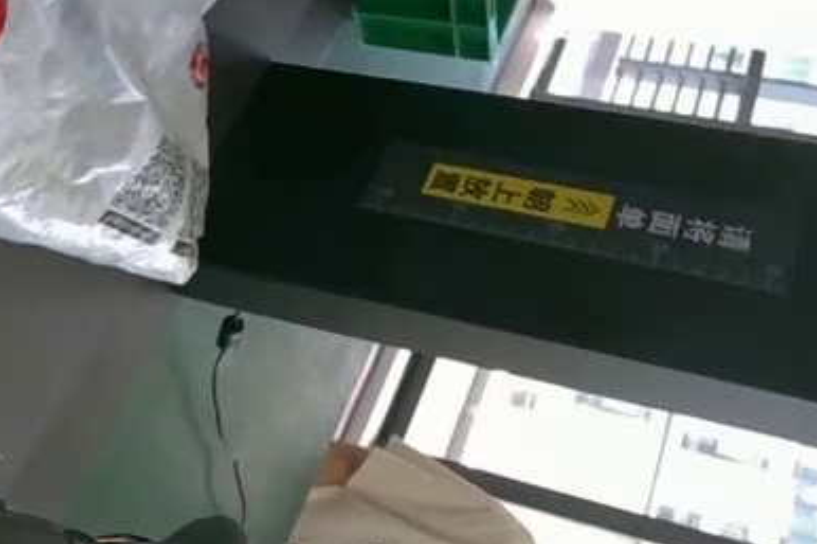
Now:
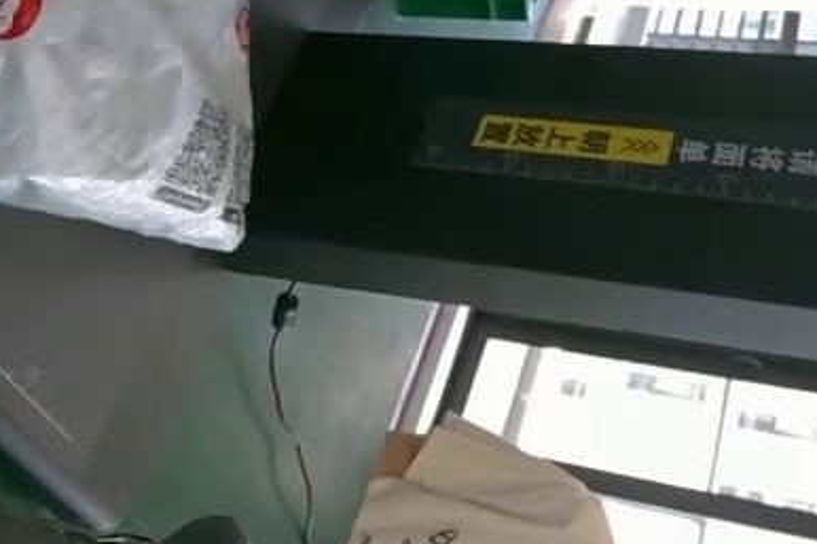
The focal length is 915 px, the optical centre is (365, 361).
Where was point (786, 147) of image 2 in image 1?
[718, 221]
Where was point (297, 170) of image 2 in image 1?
[249, 202]
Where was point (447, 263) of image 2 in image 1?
[392, 309]
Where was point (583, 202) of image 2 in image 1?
[522, 258]
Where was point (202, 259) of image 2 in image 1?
[150, 285]
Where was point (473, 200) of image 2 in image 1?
[417, 247]
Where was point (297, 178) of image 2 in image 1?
[248, 210]
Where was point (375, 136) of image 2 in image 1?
[328, 174]
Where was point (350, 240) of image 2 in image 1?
[295, 277]
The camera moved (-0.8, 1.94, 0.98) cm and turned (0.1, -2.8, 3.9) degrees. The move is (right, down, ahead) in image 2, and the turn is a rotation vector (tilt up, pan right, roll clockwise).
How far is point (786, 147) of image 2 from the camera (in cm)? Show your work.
Match in image 1: (718, 221)
Lens distortion: small
With the camera's turn undone = (718, 221) rotated by (-0.1, 2.8, -3.9) degrees = (760, 194)
Disparity in y = 194 - 147 = 47 px
Pixels from centre = 194 - 361 = -167 px
Depth = (focal length × move down - pixels from centre × move ahead) / disparity = (915 × 1.94 - (-167) × 0.98) / 47 = (1775.1 - (-163.66)) / 47 = 1938.76 / 47 = 41.3 cm
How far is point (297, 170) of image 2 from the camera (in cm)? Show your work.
Match in image 1: (249, 202)
Lens distortion: small
With the camera's turn undone = (249, 202) rotated by (-0.1, 2.8, -3.9) degrees = (284, 211)
Disparity in y = 211 - 170 = 41 px
Pixels from centre = 211 - 361 = -150 px
Depth = (focal length × move down - pixels from centre × move ahead) / disparity = (915 × 1.94 - (-150) × 0.98) / 41 = (1775.1 - (-147)) / 41 = 1922.1 / 41 = 46.9 cm
